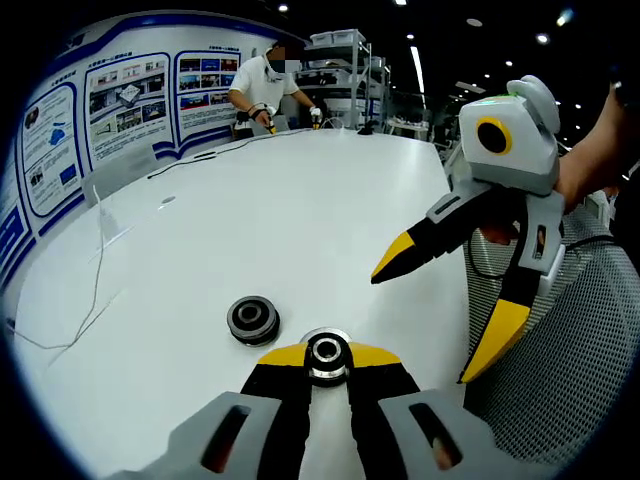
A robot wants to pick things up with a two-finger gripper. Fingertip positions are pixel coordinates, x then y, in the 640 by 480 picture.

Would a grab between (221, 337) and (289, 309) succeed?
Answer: Yes

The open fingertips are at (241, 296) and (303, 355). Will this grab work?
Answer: No

